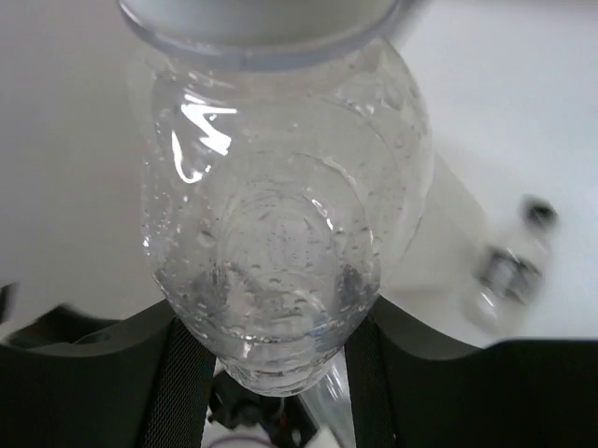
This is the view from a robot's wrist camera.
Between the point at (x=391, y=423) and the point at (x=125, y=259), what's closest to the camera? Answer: point at (x=391, y=423)
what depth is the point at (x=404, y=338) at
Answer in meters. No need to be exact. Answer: 0.08
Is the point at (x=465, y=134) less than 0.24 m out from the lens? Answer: No
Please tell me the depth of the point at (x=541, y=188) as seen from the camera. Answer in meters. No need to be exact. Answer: 0.44
